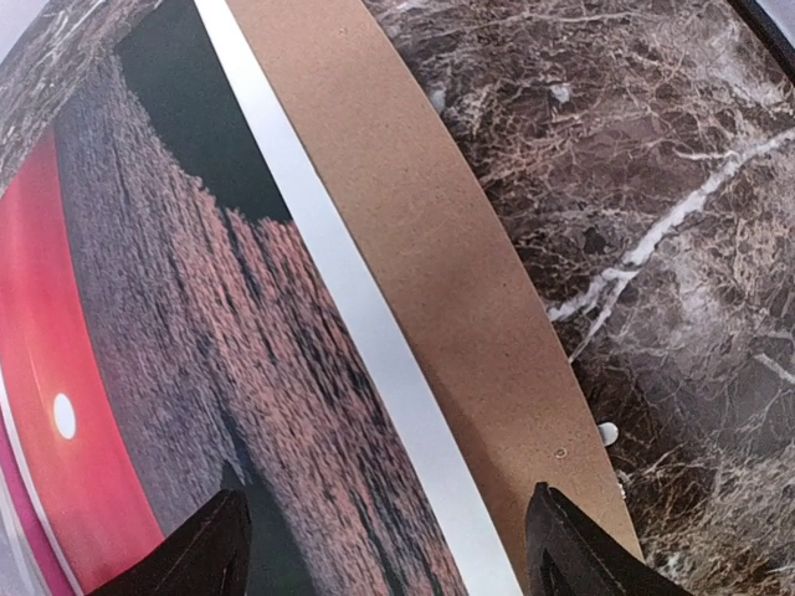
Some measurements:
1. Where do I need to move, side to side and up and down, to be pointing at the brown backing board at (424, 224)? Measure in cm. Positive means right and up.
(1, 5)
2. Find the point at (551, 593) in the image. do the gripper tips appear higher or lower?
Higher
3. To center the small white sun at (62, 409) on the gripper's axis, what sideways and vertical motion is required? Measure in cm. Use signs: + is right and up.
(-19, -5)
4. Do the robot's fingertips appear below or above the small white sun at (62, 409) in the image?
Below
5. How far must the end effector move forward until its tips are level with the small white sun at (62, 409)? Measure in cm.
8
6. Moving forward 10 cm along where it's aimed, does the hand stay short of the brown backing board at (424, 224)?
No
